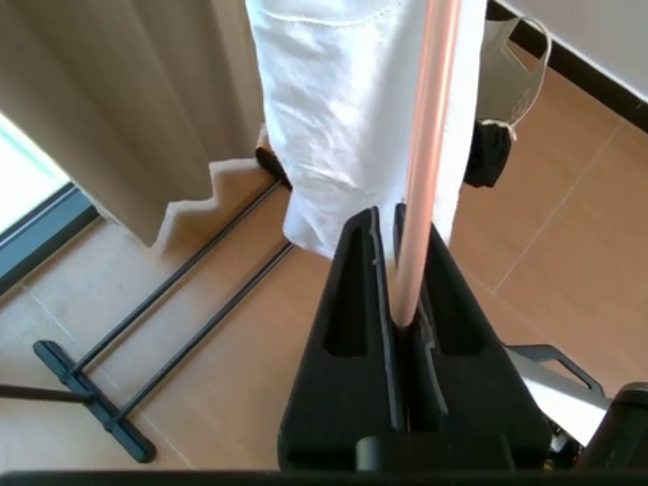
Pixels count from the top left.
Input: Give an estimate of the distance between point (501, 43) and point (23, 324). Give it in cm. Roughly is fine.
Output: Approx. 149 cm
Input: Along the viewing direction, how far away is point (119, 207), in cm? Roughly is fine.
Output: Approx. 101 cm
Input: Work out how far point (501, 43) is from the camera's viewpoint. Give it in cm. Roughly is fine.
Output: Approx. 119 cm
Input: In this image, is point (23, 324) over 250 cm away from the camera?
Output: Nope
